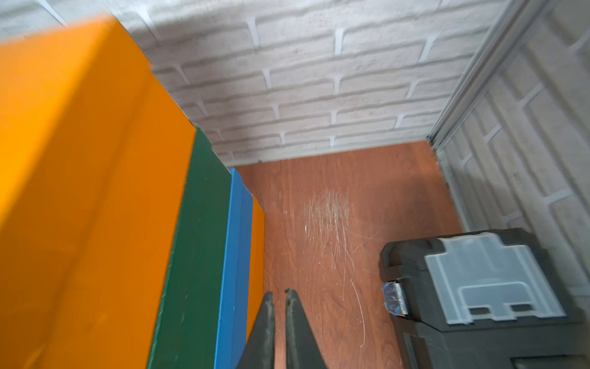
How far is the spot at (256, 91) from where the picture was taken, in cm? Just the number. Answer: 46.7
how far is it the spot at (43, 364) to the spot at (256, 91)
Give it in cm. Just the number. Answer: 46.1
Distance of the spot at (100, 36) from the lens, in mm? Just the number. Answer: 137
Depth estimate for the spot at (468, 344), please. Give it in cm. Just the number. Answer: 27.9
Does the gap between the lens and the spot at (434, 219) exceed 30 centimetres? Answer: Yep
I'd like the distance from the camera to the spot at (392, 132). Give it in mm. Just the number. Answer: 601
